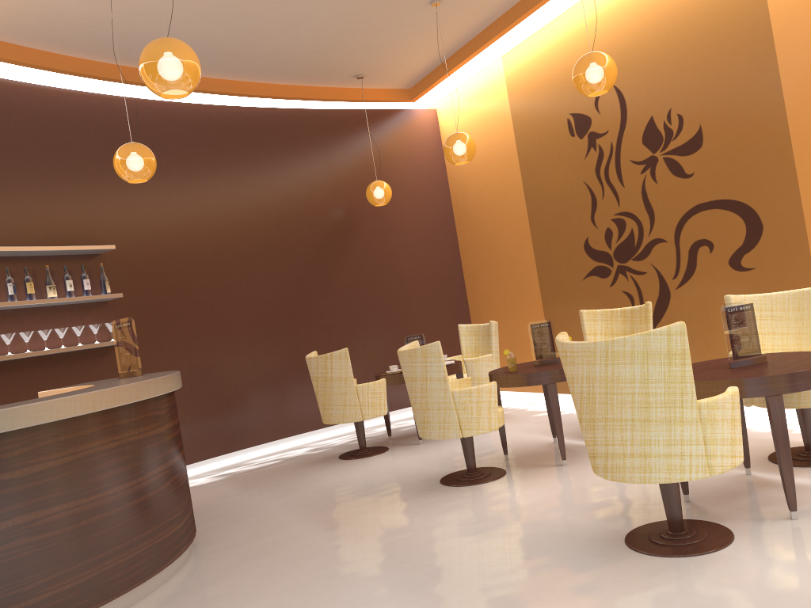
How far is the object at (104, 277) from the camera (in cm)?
642.9
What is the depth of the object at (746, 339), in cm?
365.5
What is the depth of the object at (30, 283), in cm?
587.5
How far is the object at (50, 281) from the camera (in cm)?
603.5
